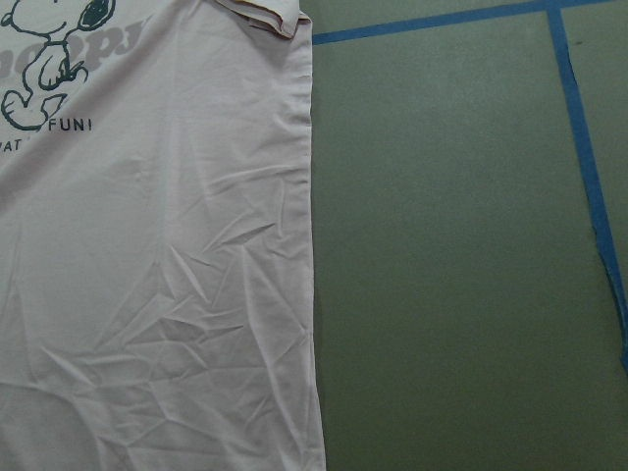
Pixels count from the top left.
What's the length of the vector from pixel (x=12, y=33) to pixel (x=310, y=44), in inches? about 11.6 in
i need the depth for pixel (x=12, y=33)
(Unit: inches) about 16.9 in
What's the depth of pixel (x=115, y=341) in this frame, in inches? about 12.6 in
